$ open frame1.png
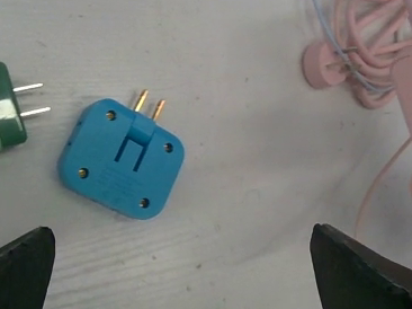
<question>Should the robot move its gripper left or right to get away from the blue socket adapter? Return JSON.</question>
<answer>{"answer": "right"}</answer>
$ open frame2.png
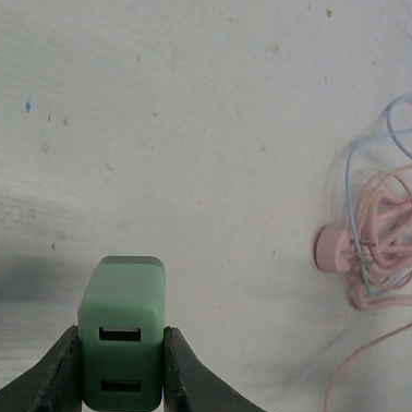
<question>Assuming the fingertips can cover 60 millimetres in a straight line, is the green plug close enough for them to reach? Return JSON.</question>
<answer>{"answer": true}</answer>
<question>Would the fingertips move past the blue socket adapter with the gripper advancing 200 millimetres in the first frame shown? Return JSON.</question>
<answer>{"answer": true}</answer>
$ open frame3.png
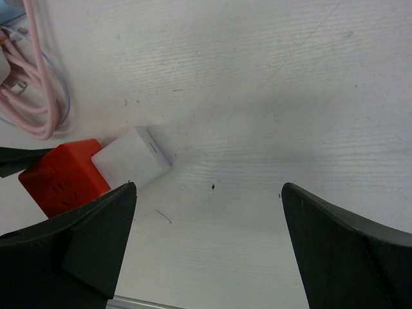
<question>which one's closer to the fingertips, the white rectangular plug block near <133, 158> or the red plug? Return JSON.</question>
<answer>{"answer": "white rectangular plug block"}</answer>
